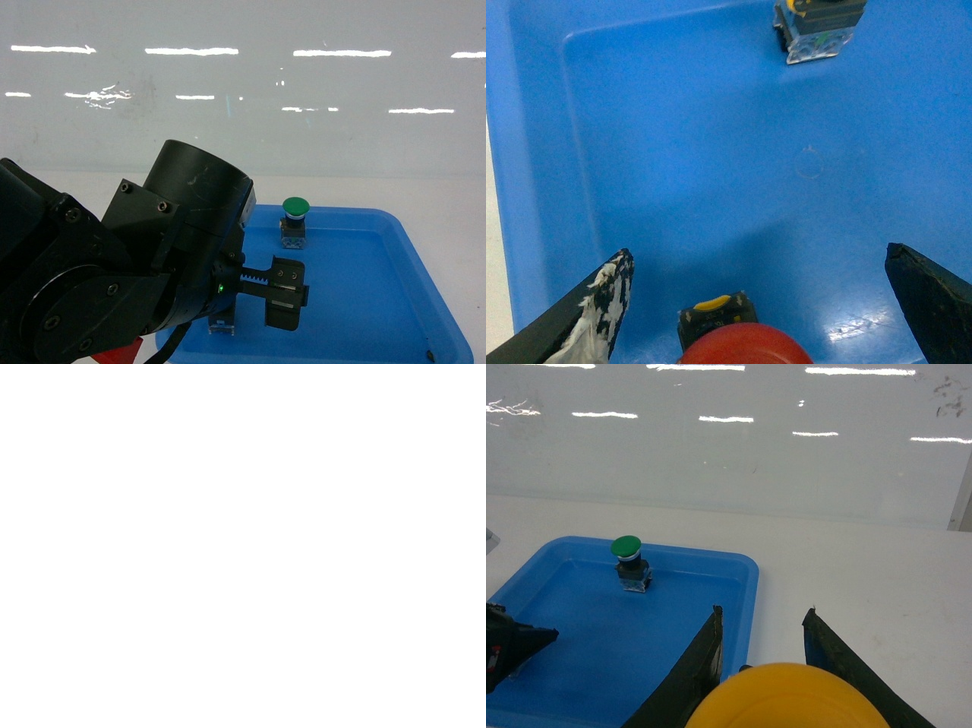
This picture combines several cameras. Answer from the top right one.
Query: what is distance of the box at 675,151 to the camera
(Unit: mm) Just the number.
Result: 155
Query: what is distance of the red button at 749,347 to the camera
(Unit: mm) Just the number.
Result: 71
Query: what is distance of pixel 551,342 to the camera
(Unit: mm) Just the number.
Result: 63
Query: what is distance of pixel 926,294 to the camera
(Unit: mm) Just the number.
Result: 84
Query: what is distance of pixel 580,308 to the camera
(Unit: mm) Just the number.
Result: 72
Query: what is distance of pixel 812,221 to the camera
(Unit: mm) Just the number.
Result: 153
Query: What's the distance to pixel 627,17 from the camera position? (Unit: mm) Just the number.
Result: 168
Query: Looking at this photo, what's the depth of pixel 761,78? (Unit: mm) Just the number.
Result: 170
